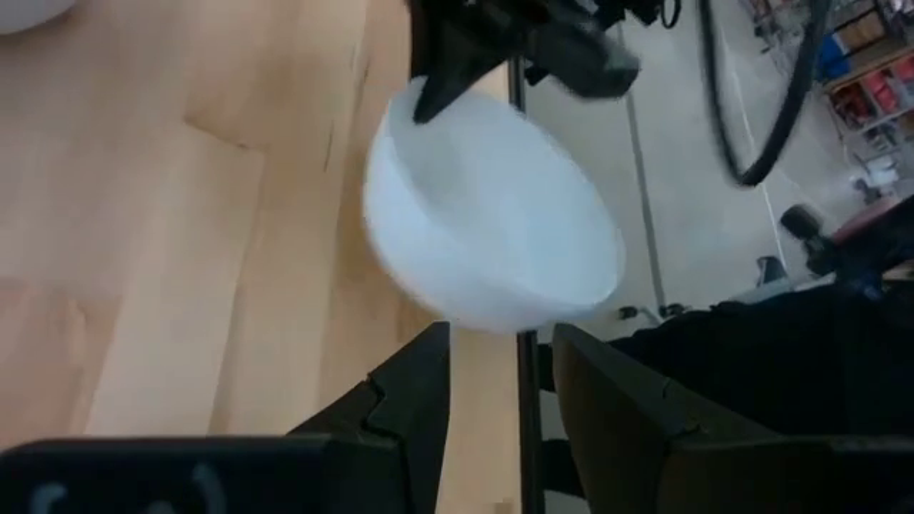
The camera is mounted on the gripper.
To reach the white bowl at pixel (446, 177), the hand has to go left.
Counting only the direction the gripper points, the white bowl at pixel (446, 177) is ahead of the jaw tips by 0.20 metres.
